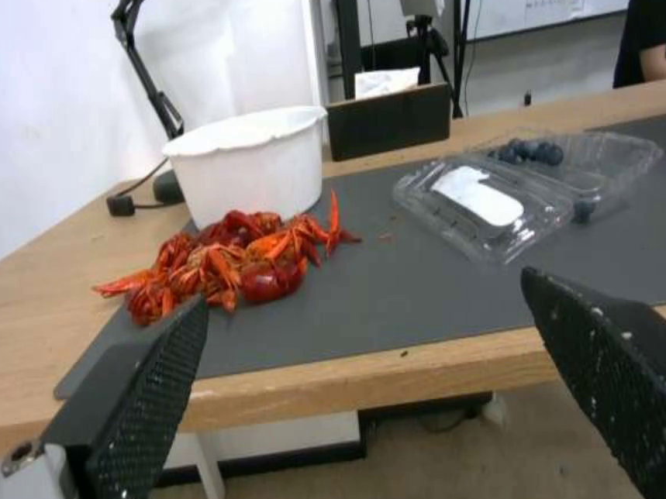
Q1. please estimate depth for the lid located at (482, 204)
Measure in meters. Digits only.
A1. 0.381

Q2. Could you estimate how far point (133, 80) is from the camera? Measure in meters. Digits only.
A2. 0.810

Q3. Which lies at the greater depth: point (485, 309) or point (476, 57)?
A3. point (476, 57)

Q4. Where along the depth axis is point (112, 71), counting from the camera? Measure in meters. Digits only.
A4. 0.802

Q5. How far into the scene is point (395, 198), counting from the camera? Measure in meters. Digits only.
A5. 0.475

